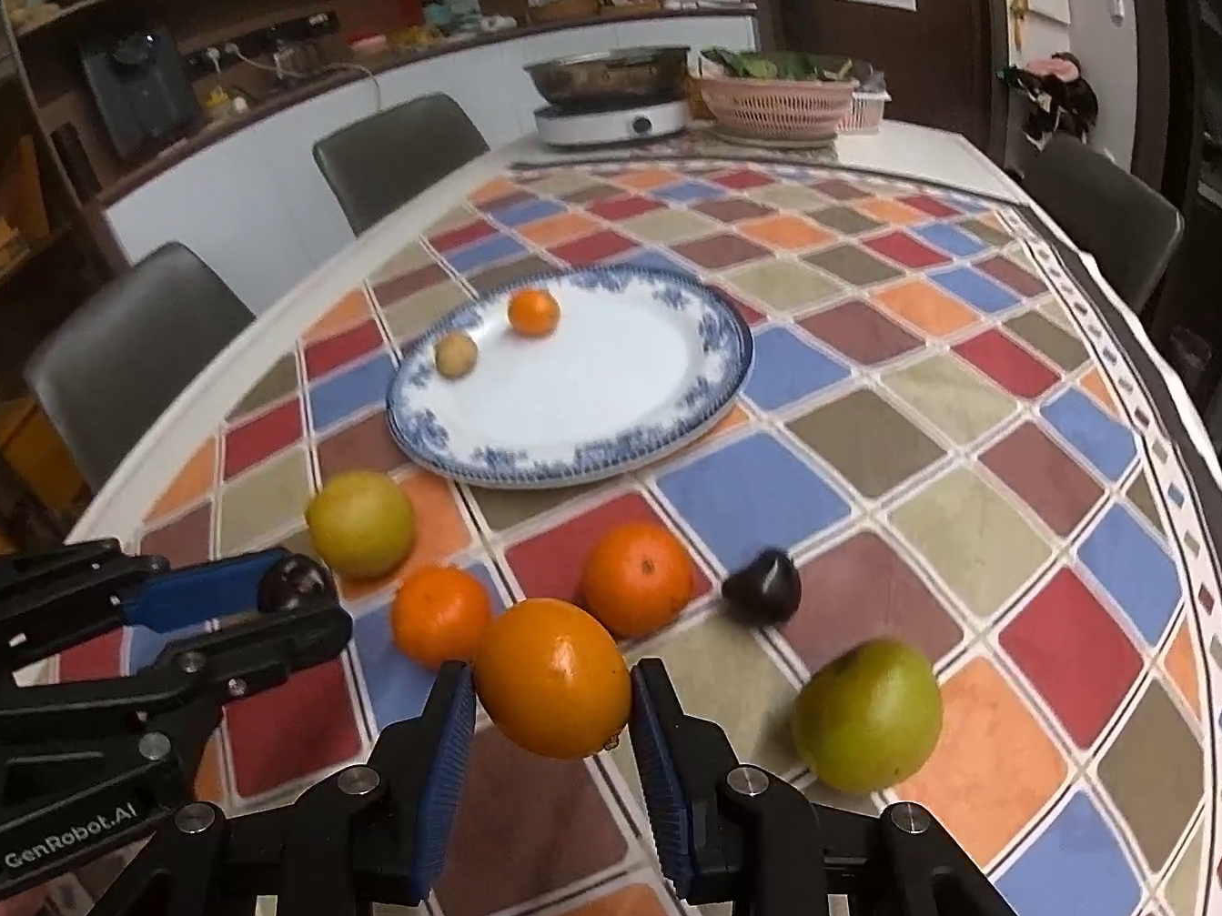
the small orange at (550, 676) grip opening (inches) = 1.4
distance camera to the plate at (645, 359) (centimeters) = 31.6
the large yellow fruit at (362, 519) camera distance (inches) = 9.0
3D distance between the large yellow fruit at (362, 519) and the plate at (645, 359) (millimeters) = 187
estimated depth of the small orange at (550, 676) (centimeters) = 10.4
